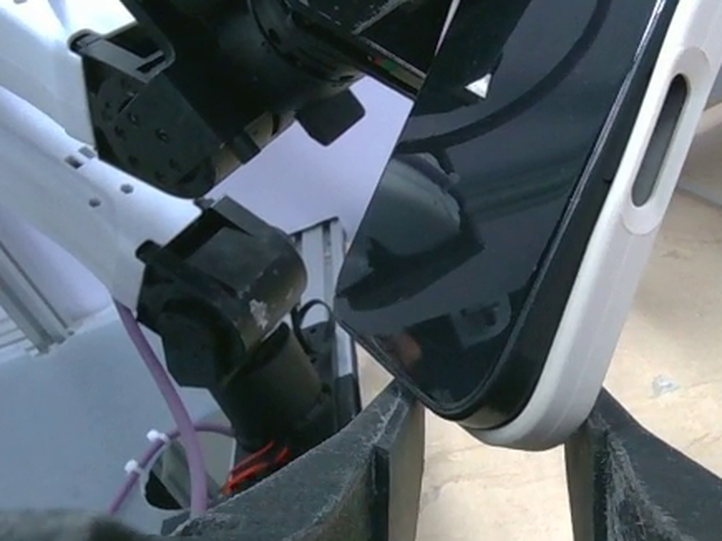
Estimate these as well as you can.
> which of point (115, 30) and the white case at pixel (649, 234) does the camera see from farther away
point (115, 30)
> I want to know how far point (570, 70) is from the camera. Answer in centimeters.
11.1
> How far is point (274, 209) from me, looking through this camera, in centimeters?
74.2
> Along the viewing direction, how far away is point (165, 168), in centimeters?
32.8
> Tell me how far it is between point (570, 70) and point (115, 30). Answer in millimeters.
259
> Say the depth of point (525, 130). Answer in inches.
4.6
